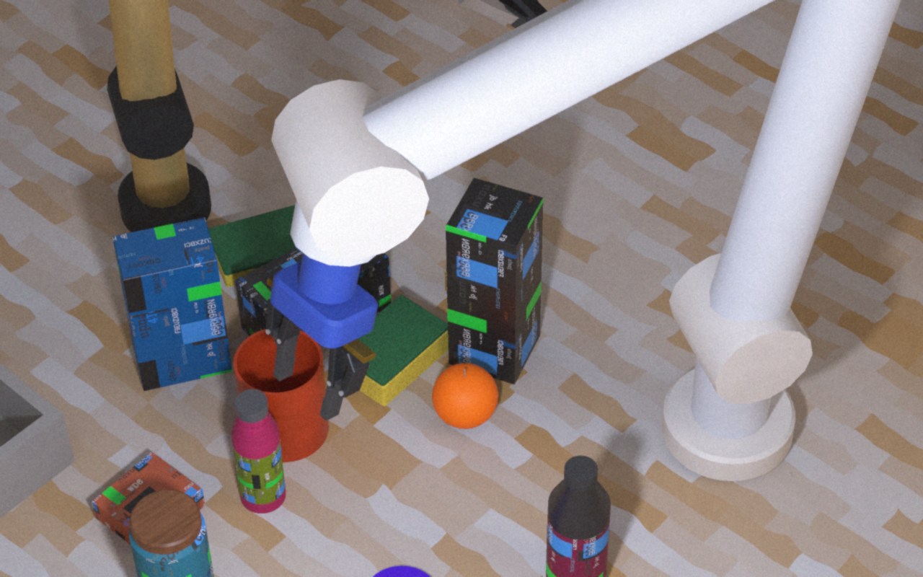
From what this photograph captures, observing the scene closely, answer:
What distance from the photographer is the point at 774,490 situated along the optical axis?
2.136 metres

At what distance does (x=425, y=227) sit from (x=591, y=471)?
515mm

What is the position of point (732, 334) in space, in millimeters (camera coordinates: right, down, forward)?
(249, 42, 2009)

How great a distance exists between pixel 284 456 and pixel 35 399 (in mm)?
247

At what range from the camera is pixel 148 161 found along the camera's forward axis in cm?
230.3

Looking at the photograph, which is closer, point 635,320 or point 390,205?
point 390,205

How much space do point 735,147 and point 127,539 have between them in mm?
824

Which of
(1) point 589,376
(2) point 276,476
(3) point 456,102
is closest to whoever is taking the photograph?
(3) point 456,102

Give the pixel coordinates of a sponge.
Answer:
[402,348]

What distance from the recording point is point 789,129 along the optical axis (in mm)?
1860

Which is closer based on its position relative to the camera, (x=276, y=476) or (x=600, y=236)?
(x=276, y=476)

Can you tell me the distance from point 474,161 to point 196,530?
66.1cm

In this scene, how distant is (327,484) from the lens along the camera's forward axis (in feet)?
7.042

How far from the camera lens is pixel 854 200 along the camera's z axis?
239.9 centimetres

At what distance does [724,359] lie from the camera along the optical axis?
2.008m

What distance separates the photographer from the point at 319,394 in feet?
6.976

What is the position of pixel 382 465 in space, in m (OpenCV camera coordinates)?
(-0.078, 0.174, 2.161)

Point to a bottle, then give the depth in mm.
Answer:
(578,523), 1962 mm

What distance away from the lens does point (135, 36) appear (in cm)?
217.6
